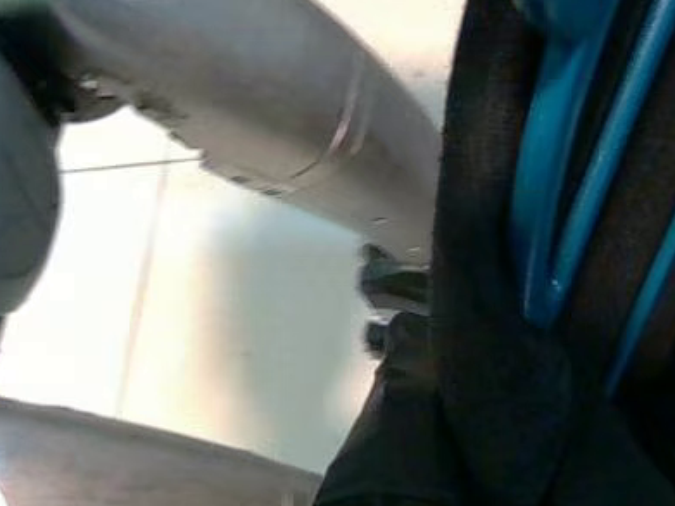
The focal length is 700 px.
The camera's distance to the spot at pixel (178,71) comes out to 28.8 centimeters.
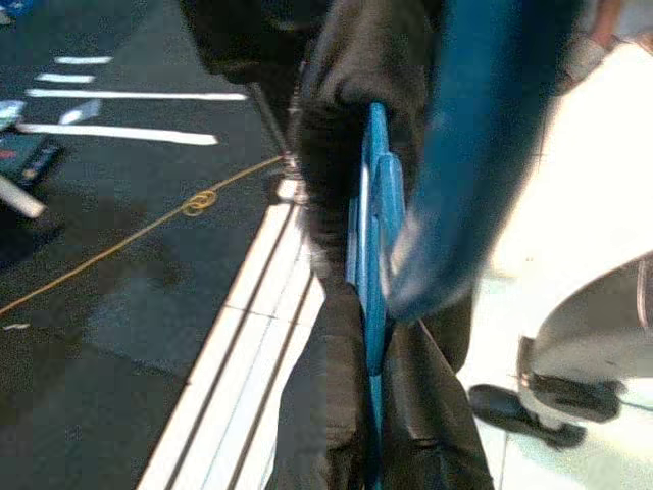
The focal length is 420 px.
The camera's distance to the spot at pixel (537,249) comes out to 90.2 centimeters.
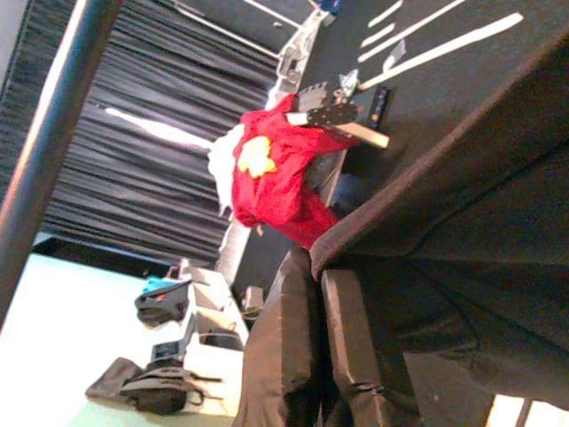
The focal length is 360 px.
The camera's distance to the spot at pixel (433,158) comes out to 8.9 centimeters.
